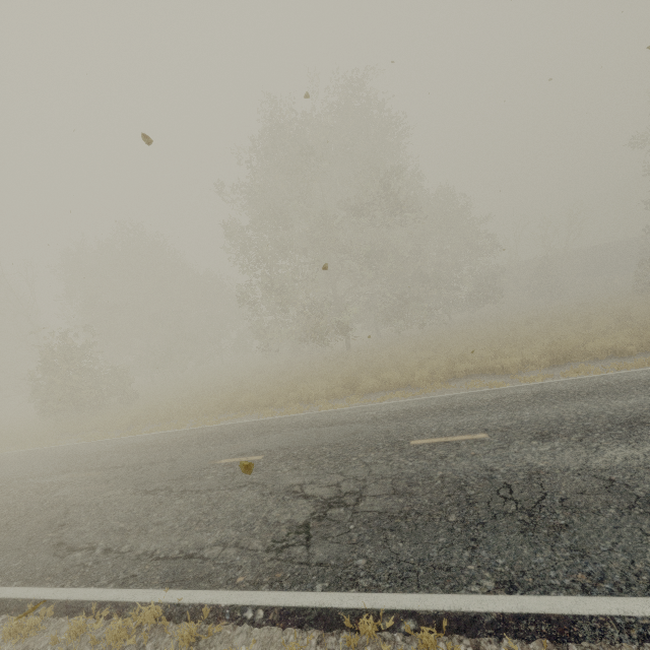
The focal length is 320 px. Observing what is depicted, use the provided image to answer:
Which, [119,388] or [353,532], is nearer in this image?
[353,532]

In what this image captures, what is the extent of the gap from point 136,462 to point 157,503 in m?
3.43

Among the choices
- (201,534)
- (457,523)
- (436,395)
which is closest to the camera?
(457,523)

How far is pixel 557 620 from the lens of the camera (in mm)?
2939

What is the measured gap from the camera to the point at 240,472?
716 centimetres

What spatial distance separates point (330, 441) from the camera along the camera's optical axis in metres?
7.90

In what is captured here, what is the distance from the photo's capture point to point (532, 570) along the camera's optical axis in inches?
135

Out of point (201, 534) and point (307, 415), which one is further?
point (307, 415)

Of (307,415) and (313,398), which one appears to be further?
(313,398)

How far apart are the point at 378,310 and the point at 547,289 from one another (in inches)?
751

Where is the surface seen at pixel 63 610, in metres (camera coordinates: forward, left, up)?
(4.36, 3.51, -3.84)

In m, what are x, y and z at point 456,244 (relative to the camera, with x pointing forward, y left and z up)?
(30.52, -12.35, 7.58)

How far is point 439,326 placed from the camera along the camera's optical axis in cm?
2862

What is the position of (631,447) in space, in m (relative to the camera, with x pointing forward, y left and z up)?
(5.10, -4.81, -1.92)

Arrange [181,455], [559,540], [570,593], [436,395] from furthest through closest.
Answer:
[436,395] > [181,455] > [559,540] > [570,593]

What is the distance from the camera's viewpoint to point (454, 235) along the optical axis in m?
30.7

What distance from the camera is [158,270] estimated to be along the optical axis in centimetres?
3108

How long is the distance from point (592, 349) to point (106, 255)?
34.3 metres

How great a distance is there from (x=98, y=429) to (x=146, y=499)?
12.9m

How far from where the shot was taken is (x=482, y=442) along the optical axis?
20.5 feet

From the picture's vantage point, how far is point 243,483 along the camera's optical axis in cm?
660
